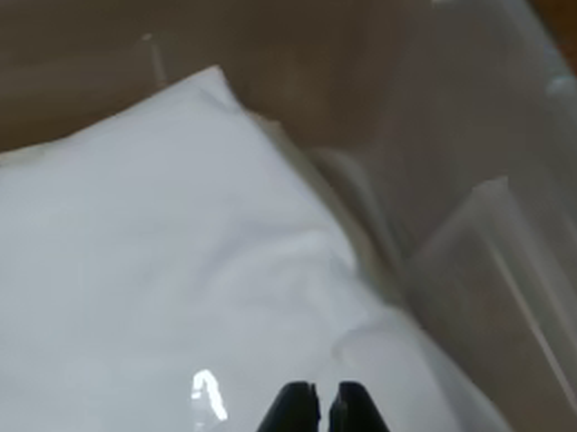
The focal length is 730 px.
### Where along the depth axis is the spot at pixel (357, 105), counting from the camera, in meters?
Approximately 0.293 m.

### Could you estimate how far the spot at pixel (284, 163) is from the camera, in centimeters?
Approximately 20.4 cm.

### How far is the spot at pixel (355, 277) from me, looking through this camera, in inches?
The depth is 7.7 in.

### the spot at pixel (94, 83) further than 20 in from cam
No

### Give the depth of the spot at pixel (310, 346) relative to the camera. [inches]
Maybe 7.4 in.

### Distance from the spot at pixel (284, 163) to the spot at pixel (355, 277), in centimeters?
Around 3.7 cm.

